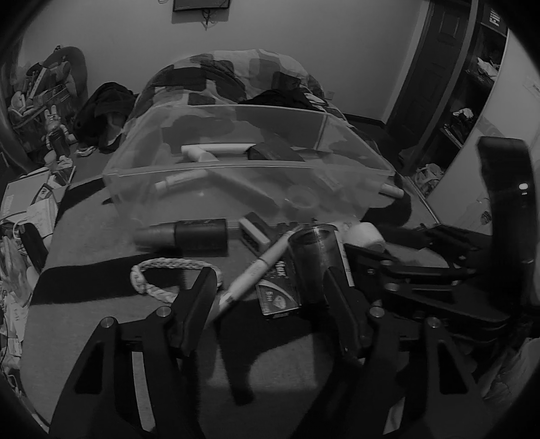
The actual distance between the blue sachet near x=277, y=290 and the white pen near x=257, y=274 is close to 2.0 centimeters.
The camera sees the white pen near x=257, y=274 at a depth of 14.6 centimeters.
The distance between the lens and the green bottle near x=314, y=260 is 13.5 centimeters.
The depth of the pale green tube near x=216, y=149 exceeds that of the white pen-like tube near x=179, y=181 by 13.0 centimeters.
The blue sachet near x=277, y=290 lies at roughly 14.6 centimeters from the camera.
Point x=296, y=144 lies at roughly 30.5 centimeters from the camera.
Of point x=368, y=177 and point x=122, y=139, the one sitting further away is point x=122, y=139.
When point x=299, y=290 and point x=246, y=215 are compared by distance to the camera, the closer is point x=299, y=290.
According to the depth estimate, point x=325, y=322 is 13.9 centimeters from the camera.
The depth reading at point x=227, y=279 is 15.6 centimeters.
